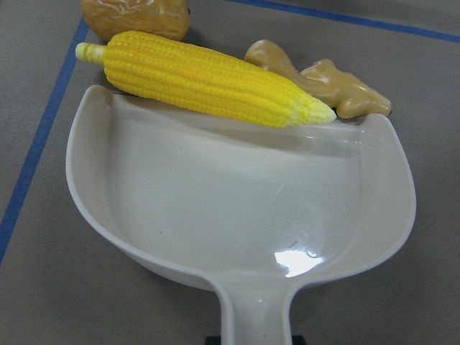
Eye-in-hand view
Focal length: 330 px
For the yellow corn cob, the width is 47 mm.
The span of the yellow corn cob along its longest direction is 201 mm.
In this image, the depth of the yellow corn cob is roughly 241 mm.
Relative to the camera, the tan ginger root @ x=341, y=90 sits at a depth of 277 mm.
